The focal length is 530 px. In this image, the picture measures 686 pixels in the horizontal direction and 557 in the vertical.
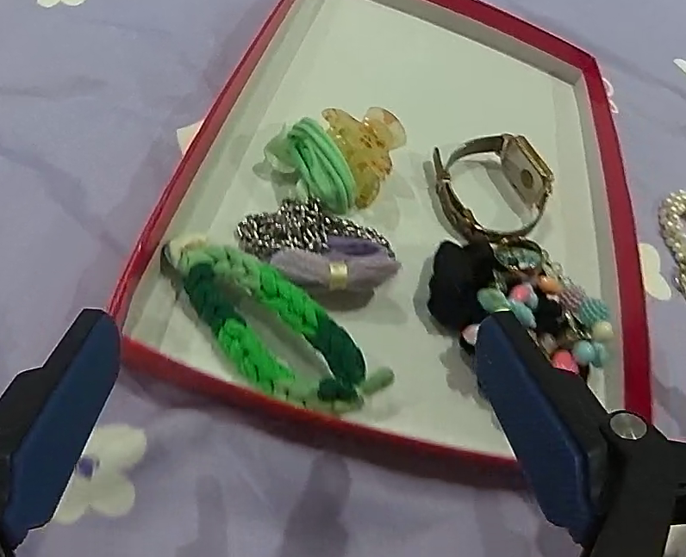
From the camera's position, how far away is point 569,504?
73 mm

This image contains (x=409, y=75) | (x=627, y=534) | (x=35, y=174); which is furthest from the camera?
(x=409, y=75)

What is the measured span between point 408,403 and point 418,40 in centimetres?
23.2

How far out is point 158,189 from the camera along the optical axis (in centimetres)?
20.8

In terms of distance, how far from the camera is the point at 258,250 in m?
0.203

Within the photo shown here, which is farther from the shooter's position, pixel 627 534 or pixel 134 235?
pixel 134 235

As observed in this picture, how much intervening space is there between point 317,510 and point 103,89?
0.670 feet

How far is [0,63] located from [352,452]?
240mm

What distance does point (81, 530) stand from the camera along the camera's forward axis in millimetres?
144

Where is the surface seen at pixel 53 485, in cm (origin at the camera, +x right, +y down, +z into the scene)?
(-4.6, 3.6, 7.4)

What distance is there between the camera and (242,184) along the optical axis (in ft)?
0.735

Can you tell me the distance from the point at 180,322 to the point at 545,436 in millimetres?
139

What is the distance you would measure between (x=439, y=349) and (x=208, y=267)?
98mm

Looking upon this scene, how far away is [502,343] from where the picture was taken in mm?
105

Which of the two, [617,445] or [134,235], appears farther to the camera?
[134,235]

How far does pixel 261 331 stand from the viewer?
0.637 ft

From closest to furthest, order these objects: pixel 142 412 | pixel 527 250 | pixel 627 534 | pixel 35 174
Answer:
pixel 627 534, pixel 142 412, pixel 35 174, pixel 527 250

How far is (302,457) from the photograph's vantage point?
17.3cm

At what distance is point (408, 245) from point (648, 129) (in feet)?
0.810

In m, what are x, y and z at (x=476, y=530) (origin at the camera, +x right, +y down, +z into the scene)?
(0.048, 0.091, 0.171)

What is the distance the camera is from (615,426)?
0.254 ft

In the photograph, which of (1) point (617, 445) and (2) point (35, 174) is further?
(2) point (35, 174)

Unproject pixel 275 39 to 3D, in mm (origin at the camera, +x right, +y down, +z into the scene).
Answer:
(-37, -131, 271)
